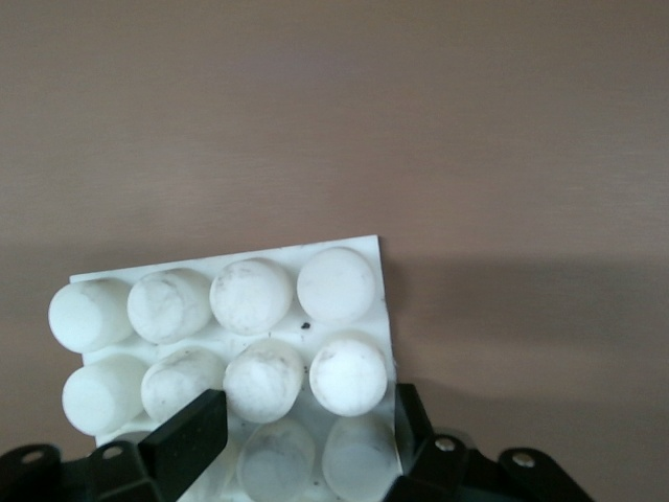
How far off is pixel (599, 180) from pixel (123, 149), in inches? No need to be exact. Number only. 7
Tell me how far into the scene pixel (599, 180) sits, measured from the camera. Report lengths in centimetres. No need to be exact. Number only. 15
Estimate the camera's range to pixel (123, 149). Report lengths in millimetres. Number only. 164
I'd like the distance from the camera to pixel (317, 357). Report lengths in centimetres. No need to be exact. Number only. 14
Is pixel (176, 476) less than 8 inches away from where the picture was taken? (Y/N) Y.
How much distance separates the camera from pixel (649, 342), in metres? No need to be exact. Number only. 0.15
